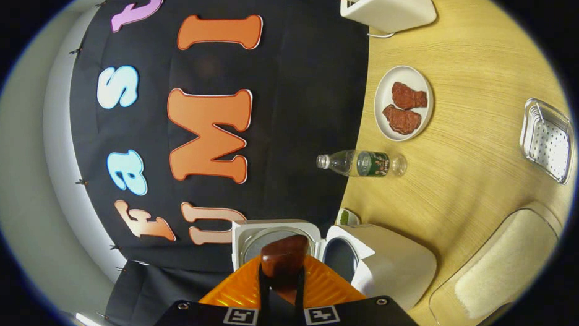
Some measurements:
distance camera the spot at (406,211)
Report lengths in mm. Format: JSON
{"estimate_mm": 423}

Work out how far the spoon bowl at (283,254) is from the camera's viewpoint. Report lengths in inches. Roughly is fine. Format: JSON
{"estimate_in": 4}

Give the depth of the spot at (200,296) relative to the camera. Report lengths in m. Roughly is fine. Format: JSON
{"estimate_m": 0.76}

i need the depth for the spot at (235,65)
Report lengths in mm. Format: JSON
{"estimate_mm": 572}

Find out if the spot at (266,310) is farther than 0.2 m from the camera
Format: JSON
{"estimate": false}

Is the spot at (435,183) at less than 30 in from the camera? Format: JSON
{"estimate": true}

